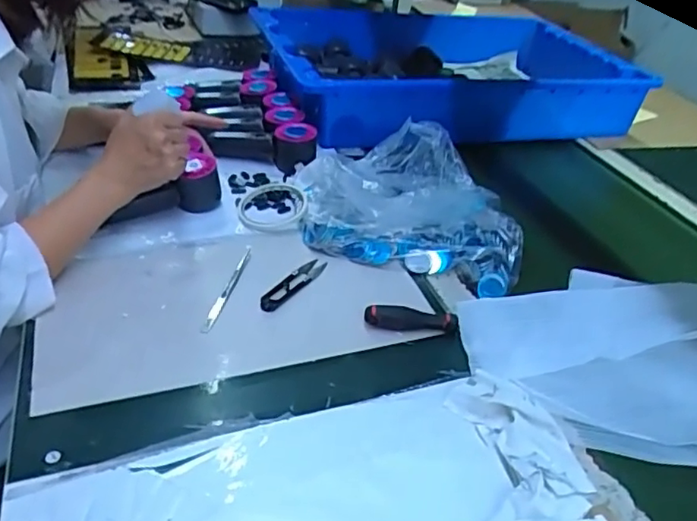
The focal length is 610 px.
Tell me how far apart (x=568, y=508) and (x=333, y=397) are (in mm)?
204

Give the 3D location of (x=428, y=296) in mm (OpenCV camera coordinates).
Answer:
(87, 40, 658)

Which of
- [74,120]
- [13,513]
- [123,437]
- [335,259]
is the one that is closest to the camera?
[13,513]

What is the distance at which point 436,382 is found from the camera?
1.789ft

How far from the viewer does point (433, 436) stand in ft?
1.619

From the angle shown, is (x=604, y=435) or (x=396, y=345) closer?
(x=604, y=435)

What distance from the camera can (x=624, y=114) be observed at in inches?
42.71

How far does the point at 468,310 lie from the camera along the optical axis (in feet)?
1.975

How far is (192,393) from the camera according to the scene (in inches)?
20.43

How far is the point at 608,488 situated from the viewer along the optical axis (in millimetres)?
470

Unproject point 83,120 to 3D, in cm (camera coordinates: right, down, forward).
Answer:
(-34.7, -18.2, 80.1)

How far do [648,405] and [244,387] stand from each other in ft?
1.178

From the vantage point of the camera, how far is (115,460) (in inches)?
17.76

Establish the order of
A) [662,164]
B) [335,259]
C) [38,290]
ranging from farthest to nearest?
[662,164]
[335,259]
[38,290]

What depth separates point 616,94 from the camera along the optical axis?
1.056m

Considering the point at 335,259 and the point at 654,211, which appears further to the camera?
the point at 654,211

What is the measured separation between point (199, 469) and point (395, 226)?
36.7 cm

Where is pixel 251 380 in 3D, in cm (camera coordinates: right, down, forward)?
(-8.5, 10.6, 53.1)

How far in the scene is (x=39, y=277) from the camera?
1.862ft

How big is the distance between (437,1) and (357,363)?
71.05 inches

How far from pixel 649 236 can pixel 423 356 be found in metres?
0.465

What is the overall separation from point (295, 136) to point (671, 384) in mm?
550

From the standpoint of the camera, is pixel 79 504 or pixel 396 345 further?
pixel 396 345
